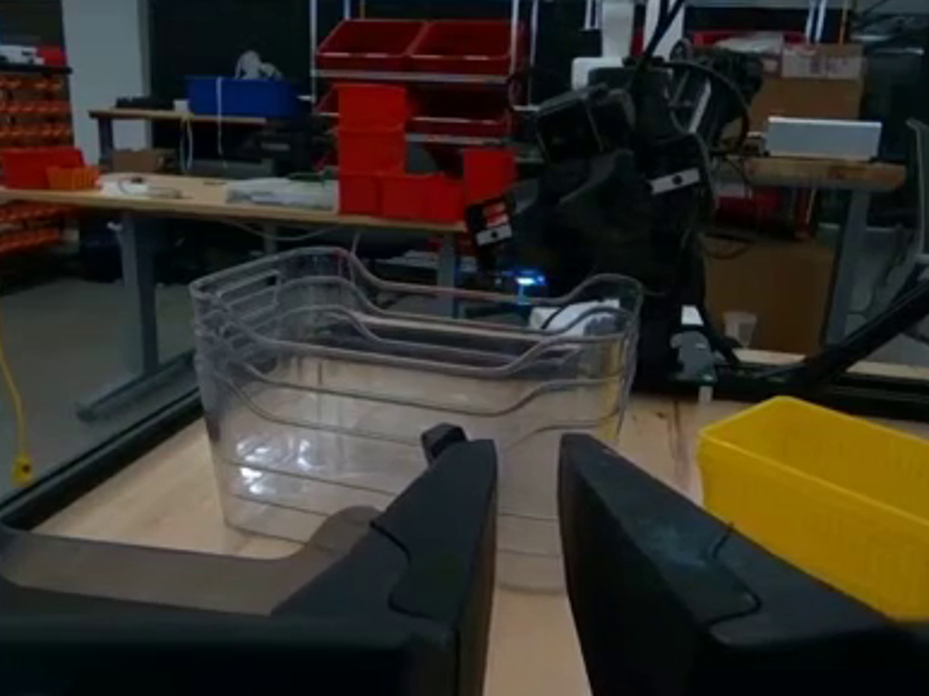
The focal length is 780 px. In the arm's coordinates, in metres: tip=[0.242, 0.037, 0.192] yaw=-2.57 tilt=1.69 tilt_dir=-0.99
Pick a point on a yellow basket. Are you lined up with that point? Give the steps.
Yellow basket: pixel (865, 502)
Where the gripper would land if it went straight down: below the image
Error right in the image ≈ 0.200 m
Error up in the image ≈ 0.268 m
Image right, in the arm's axes = (cos(yaw), sin(yaw)) = (cos(-2.57), sin(-2.57)) = (-0.841, -0.541)
Image up, in the arm's axes = (-sin(yaw), cos(yaw)) = (0.541, -0.841)
Move = error right * image right + error up * image up = 0.200 * (-0.841, -0.541) + 0.268 * (0.541, -0.841) = (-0.023, -0.334) m
Goal = tip + move = (0.242, 0.037) + (-0.023, -0.334) = (0.219, -0.297) m
Length of the move = sqrt((-0.023)^2 + (-0.334)^2) = 0.335 m
Lined up (within 0.02 m)? 0.335 >= 0.02, so no
